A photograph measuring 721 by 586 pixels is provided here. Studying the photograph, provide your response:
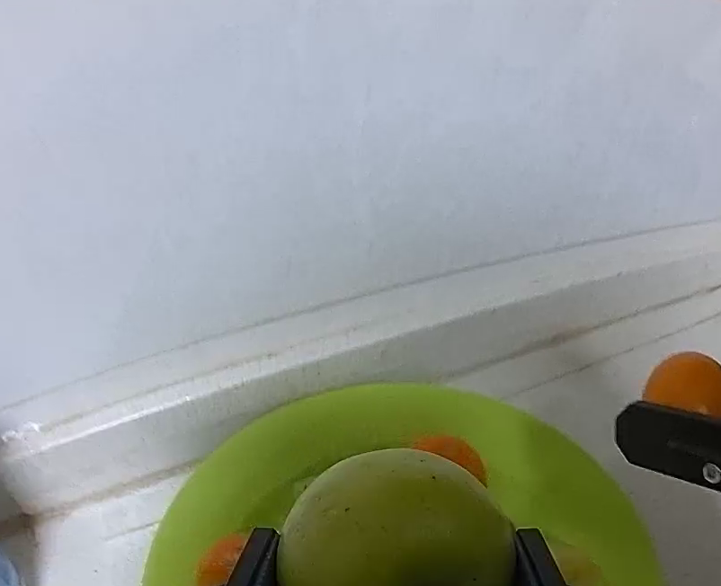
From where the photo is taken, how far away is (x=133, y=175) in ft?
0.676

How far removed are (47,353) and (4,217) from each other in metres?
0.069

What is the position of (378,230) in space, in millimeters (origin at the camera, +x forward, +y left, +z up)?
(272, -8, 31)

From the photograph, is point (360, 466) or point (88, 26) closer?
point (360, 466)

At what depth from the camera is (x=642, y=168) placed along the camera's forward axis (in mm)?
329

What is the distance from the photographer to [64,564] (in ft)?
0.722

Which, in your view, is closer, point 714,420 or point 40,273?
point 714,420

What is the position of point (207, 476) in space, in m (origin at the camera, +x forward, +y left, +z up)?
(0.242, 0.073, -0.084)

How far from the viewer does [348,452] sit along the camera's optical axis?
0.869 ft

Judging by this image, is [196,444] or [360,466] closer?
[360,466]

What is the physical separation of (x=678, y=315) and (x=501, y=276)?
0.181m

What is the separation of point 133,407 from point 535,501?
0.654 ft

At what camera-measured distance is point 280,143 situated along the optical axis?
228mm

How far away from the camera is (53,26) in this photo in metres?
0.161

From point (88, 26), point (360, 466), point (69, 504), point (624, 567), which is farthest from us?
point (69, 504)

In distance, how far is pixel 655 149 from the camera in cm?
32.4

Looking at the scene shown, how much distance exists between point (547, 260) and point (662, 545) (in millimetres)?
184

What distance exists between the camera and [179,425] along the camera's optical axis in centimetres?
26.0

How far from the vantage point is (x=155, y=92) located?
0.193m

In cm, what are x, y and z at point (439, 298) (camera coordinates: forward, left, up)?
(30.7, -4.4, -0.3)

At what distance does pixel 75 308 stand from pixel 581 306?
30.1 centimetres

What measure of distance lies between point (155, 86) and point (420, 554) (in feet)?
0.612

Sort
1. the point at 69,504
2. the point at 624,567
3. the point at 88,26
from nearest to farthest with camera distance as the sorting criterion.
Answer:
the point at 88,26 → the point at 624,567 → the point at 69,504
